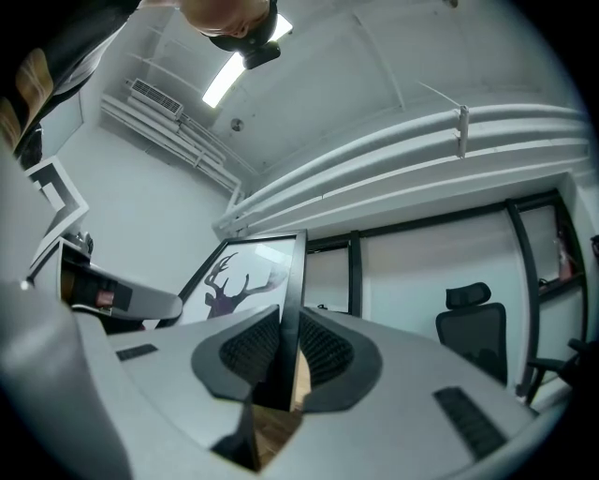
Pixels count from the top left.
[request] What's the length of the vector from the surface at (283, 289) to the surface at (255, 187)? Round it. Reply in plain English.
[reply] Roughly 2.8 metres.
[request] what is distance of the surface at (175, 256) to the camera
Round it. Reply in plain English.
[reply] Looks like 1.6 metres.
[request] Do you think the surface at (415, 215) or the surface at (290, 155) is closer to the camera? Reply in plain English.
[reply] The surface at (415, 215), I think.
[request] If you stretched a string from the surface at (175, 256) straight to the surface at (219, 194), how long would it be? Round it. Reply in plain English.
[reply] ~1.3 metres
